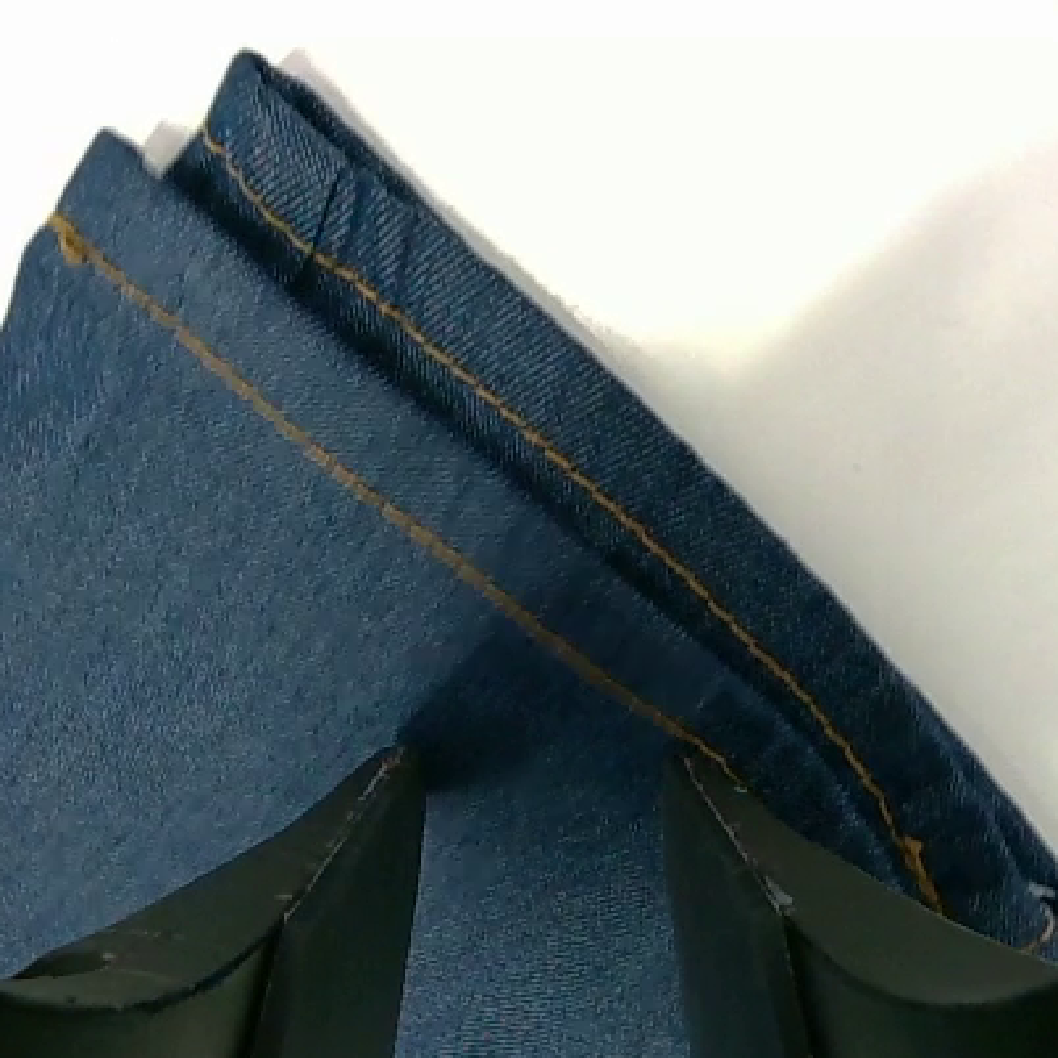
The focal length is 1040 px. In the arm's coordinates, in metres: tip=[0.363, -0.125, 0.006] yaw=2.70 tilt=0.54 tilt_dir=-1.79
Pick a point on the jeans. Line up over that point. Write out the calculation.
Jeans: pixel (275, 501)
Going straight down, the gripper lands at: (538, 772)
Offset right in the image ≈ -0.035 m
Offset up in the image ≈ 0.039 m
Image right, in the arm's axes = (cos(yaw), sin(yaw)) = (cos(2.70), sin(2.70)) = (-0.904, 0.427)
Image up, in the arm's axes = (-sin(yaw), cos(yaw)) = (-0.427, -0.904)
Move = offset right × image right + offset up × image up = -0.035 × (-0.904, 0.427) + 0.039 × (-0.427, -0.904) = (0.015, -0.050) m
Goal = tip + move = (0.363, -0.125) + (0.015, -0.050) = (0.378, -0.175) m
Distance to move = √(0.015² + (-0.050)²) = 0.052 m
Lined up already (within 0.02 m)? 0.052 ≥ 0.02, so no
